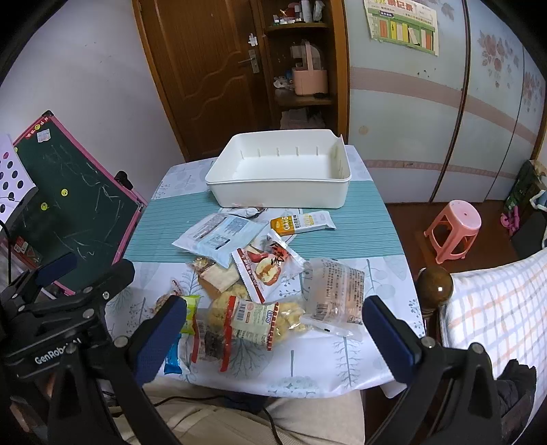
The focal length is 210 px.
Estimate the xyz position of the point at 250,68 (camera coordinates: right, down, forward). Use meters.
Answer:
(-0.172, -1.189, 1.137)

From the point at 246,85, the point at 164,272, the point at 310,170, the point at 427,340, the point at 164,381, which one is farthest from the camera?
the point at 246,85

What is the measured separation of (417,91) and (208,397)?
4.543 feet

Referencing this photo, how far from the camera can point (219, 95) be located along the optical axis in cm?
129.9

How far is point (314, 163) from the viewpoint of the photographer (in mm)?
563

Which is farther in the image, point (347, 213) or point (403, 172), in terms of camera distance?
point (403, 172)

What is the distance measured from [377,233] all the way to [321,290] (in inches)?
7.79

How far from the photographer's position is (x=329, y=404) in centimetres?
22.9

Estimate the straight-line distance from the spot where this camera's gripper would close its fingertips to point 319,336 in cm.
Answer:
20.6

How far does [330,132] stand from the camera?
519 millimetres

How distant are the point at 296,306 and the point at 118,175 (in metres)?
0.877

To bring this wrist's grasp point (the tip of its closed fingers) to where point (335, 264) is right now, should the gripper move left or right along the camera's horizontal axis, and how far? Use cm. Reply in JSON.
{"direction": "right", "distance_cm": 8.9}

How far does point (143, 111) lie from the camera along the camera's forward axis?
108.3 cm

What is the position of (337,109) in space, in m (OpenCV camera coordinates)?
(0.300, -0.594, 0.826)

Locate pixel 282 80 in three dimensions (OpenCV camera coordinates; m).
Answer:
(0.057, -1.042, 1.122)

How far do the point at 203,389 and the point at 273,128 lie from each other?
166.3cm

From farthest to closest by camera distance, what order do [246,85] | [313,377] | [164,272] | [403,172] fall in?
[246,85], [403,172], [164,272], [313,377]

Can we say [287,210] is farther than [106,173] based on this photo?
No

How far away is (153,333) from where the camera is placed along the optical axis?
74mm

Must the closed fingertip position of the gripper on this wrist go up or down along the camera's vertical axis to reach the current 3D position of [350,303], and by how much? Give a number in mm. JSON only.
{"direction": "down", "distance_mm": 58}

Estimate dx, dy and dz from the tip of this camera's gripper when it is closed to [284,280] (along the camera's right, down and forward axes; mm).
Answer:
(17, 40, 219)

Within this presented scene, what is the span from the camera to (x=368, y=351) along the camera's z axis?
25.3 cm

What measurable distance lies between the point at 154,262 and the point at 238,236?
0.222 metres

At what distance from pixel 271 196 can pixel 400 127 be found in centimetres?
94.3

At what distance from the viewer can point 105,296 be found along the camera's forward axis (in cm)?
9.1

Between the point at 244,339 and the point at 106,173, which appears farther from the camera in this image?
the point at 106,173

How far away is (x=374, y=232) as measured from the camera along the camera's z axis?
1.278 ft
